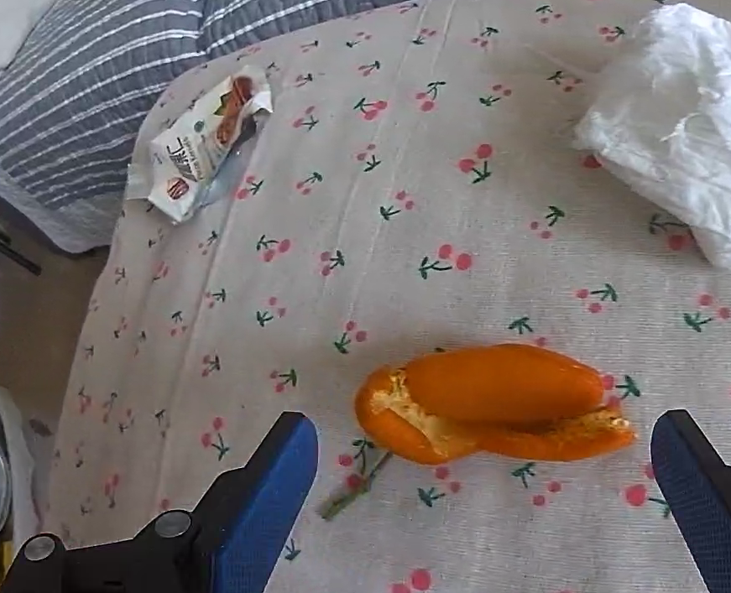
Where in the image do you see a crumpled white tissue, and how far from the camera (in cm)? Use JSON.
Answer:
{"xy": [702, 146], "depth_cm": 11.5}

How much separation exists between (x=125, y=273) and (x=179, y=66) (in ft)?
0.57

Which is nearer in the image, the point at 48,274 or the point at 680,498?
the point at 680,498

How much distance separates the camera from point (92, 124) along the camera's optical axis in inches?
17.39

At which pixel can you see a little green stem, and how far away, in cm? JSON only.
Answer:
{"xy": [353, 486], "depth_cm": 16.1}

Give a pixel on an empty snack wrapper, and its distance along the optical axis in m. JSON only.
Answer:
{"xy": [202, 142], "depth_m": 0.270}

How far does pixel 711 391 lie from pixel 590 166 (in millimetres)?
88

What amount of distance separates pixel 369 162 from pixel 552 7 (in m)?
0.11

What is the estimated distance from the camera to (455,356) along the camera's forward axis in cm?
14.2

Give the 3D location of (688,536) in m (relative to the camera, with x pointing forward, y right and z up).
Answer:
(0.077, 0.059, -0.048)

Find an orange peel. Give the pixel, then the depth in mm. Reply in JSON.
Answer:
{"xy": [492, 406], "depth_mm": 134}

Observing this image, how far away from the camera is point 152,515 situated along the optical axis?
19.6 centimetres

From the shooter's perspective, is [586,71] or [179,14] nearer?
[586,71]

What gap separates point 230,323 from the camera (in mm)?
213

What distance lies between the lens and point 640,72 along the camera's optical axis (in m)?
0.14

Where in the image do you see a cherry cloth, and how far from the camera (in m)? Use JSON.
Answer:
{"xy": [651, 532], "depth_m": 0.113}

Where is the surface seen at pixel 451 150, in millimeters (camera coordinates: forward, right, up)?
(194, 32, 57)

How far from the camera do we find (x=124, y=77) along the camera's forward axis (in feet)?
1.24

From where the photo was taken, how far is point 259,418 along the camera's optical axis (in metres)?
0.19

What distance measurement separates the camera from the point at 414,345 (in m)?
0.17

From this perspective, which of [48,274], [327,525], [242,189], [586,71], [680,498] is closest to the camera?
[680,498]

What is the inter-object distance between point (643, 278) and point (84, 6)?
570 millimetres
